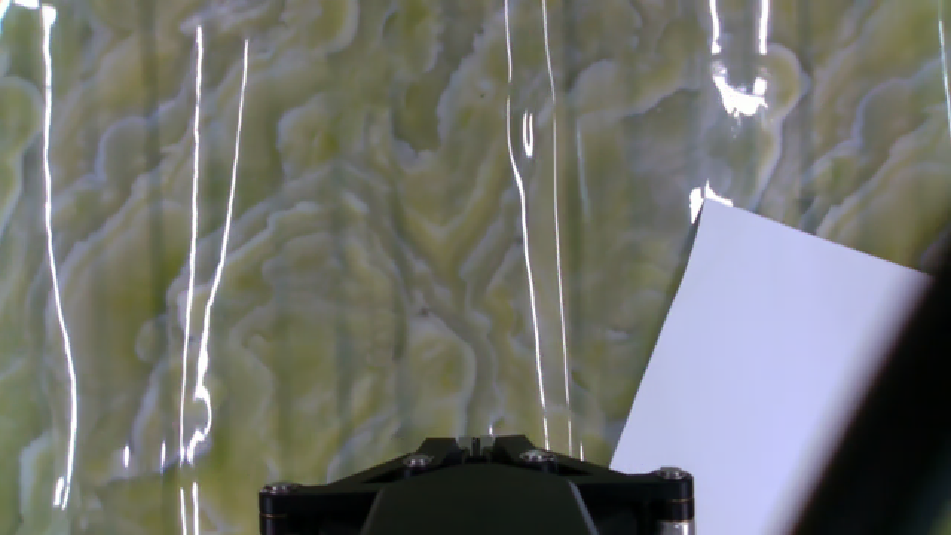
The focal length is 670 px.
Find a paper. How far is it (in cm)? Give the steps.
Pixel: (791, 309)
Endpoints: (656, 347), (850, 417)
Apparent span = √((850 - 656)² + (417 - 347)²) = 206 px
True span ≈ 14.6 cm
Distance from the camera = focal length · true span / apparent span = 670 · 14.6 / 206 = 47.5 cm
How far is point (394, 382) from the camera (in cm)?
45.6
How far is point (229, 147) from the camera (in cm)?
44.4
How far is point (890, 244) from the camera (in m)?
0.460
